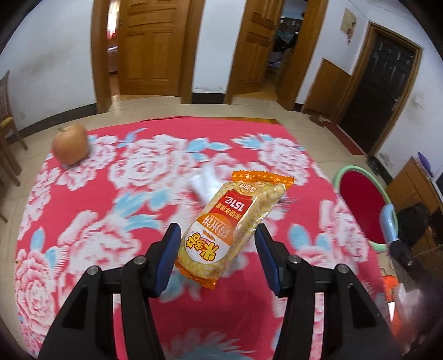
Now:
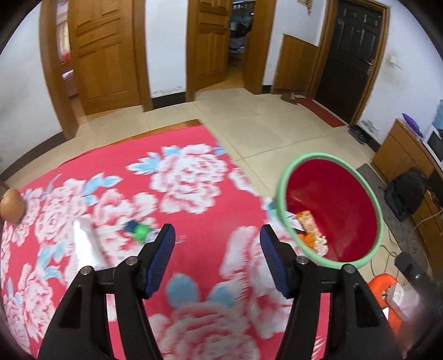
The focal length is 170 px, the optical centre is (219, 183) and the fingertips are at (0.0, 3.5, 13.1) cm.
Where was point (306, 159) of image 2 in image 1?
[351, 170]
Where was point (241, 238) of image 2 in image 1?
[326, 206]
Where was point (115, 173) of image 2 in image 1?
[221, 141]
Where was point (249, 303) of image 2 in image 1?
[336, 250]
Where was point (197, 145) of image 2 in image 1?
[284, 139]
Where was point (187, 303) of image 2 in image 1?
[305, 245]
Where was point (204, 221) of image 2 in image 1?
[304, 191]
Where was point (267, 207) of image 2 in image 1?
[336, 191]
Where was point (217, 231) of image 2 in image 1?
[313, 199]
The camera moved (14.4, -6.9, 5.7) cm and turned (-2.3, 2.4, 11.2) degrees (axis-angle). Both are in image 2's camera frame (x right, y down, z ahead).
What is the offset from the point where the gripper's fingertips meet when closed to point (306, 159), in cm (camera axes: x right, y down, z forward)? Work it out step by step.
Same point in image 1: (351, 170)
Lens distortion: too large to triangulate
Depth ≈ 31.4 cm
Right of the camera ≈ 18.0 cm
Down from the camera ≈ -4.8 cm
From the fingertips = (right, down, depth) - fingertips = (18.0, -4.8, 31.4) - (0.0, 3.5, 13.1) = (18.0, -8.3, 18.3) cm
Between the fingers? no
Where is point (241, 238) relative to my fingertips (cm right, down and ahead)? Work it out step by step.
Same point in image 1: (326, 206)
Lens distortion: too large to triangulate
Depth ≈ 18.9 cm
Right of the camera ≈ 2.6 cm
Down from the camera ≈ 6.4 cm
From the fingertips = (right, down, depth) - fingertips = (2.6, 6.4, 18.9) - (0.0, 3.5, 13.1) = (2.6, 2.9, 5.8) cm
Between the fingers? no
